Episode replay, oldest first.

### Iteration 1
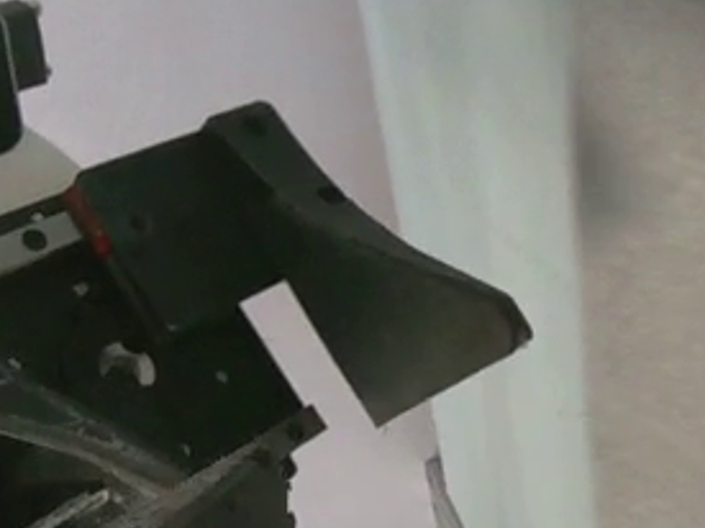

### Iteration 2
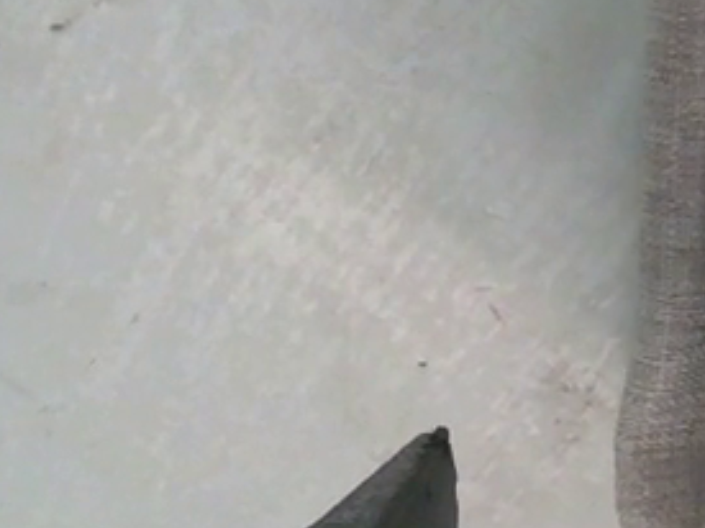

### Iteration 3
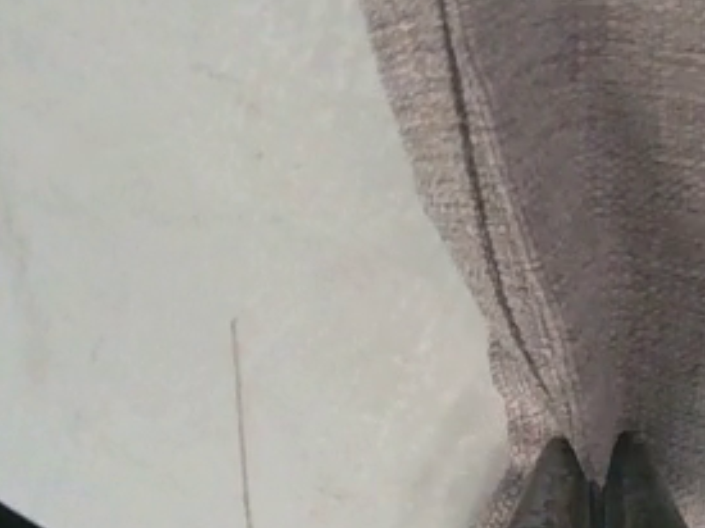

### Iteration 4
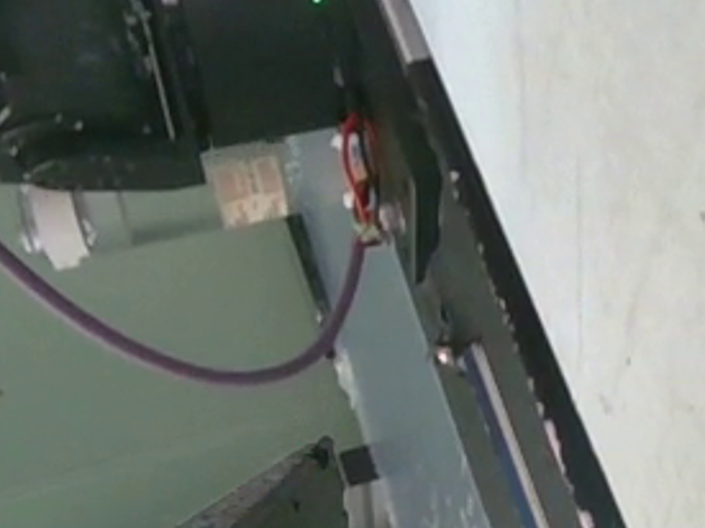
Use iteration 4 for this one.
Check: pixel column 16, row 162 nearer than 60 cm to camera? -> yes
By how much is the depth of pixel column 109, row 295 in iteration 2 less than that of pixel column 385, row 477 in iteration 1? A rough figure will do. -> 73 cm
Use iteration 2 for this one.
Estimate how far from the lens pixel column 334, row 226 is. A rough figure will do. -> 18 cm
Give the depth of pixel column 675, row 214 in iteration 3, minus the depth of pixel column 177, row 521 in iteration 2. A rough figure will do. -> -9 cm
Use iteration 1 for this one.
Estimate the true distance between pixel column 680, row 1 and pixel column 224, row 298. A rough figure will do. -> 15 cm
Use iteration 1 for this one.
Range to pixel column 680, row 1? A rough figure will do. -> 24 cm
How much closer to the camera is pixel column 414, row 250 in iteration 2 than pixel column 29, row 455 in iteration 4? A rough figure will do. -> 126 cm
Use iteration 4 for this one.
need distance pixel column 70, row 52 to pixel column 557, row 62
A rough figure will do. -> 22 cm
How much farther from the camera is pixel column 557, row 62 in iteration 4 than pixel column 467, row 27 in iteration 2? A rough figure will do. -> 7 cm
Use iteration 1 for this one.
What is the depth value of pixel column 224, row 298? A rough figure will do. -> 32 cm
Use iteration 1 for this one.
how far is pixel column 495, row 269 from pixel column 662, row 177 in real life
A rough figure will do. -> 22 cm
